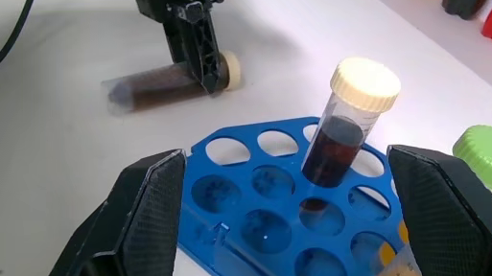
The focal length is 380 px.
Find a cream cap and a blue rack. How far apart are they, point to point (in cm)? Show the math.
Cream cap: at (363, 83), depth ≈ 18.2 cm
Blue rack: at (281, 254), depth ≈ 19.5 cm
Difference across the image ≈ 9.4 cm
Depth difference = 19.5 - 18.2 = 1.3 cm
Distance = √(difference across the image² + depth difference²) = √(9.4² + 1.3²) = 9.5 cm
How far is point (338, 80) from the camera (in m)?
0.188
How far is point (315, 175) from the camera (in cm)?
23.1
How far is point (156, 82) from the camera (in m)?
0.301
